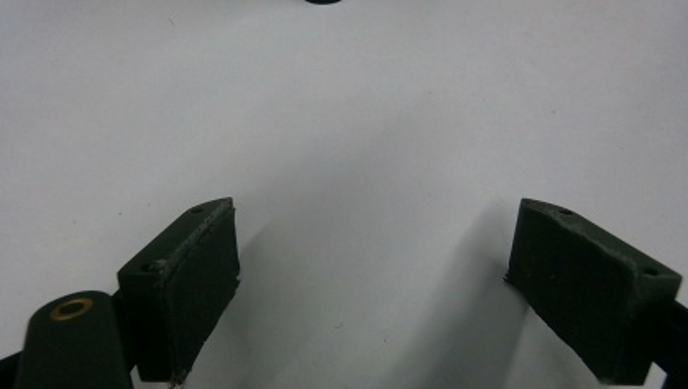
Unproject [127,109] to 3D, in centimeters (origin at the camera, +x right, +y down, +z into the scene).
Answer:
(-8.3, -3.3, 13.6)

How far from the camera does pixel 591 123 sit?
13.3 centimetres

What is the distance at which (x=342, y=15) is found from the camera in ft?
0.525

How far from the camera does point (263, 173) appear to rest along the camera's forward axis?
0.404ft

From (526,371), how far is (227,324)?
8.4 cm

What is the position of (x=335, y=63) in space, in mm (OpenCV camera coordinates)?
(-3, -54, 147)

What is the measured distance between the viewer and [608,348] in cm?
6.4

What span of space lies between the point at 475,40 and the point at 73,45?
17.3cm

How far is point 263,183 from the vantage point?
12.2 centimetres

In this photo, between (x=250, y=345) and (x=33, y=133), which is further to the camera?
(x=33, y=133)

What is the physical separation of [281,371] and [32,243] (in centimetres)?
8.9

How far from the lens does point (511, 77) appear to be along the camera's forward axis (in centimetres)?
14.3

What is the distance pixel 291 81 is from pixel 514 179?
9.1cm

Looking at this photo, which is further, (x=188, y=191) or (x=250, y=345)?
(x=188, y=191)

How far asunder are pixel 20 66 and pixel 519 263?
20.1cm

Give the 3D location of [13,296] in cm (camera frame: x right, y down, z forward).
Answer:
(-9.7, 3.0, 10.4)

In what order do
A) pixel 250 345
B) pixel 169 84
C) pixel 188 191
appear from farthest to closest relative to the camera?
pixel 169 84, pixel 188 191, pixel 250 345

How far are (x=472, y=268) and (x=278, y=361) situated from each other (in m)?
0.063

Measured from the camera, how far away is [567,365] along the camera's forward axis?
0.089m

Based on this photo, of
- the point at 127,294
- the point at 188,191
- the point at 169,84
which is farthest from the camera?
the point at 169,84

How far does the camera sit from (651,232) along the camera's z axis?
114mm

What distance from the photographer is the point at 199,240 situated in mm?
73
